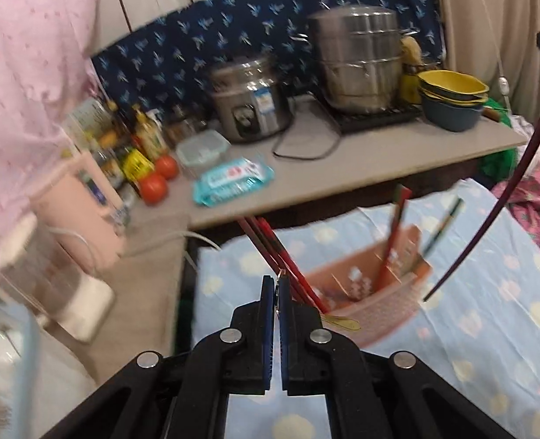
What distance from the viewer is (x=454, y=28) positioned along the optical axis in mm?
671

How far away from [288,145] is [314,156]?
0.110 meters

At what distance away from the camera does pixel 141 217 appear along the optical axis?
690 millimetres

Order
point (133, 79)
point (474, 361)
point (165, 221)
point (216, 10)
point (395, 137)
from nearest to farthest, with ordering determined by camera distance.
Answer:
point (474, 361) < point (165, 221) < point (395, 137) < point (216, 10) < point (133, 79)

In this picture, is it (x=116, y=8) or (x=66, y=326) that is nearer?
(x=66, y=326)

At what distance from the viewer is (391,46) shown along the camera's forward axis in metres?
0.572

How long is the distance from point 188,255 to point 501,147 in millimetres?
905

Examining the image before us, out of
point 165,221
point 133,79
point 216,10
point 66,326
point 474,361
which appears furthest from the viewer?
point 133,79

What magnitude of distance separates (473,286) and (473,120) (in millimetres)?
552

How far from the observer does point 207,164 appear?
70.9 centimetres

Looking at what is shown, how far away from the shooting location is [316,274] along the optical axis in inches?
11.92

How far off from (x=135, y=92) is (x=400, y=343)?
119.5 centimetres

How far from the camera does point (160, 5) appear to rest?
0.761 metres

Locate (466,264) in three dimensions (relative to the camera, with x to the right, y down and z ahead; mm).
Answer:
(348, 84, 382)

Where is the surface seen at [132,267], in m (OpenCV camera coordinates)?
(-0.295, 0.105, 0.516)

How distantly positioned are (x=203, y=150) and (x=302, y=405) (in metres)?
0.671

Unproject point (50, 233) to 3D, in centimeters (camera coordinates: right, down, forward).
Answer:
(-44.3, 3.1, 40.8)

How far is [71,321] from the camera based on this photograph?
1.305 feet

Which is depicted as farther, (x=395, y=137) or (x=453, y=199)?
(x=395, y=137)

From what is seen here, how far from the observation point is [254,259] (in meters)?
0.513

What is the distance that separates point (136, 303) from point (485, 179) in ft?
3.748

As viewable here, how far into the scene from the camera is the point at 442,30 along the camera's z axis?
713mm
